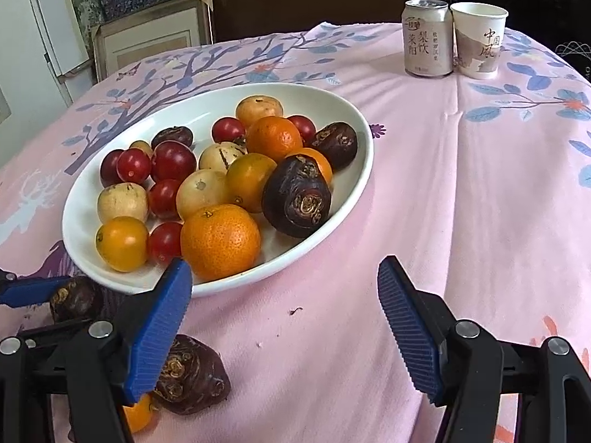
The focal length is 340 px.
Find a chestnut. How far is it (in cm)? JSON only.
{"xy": [297, 196], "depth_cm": 18.6}
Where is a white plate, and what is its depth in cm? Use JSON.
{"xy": [322, 107], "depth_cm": 30.2}
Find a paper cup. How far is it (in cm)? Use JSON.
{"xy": [477, 22], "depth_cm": 30.6}
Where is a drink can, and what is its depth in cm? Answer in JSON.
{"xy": [428, 39], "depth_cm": 34.7}
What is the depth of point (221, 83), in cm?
48.1
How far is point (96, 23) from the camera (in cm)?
137.7
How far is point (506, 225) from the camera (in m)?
0.179
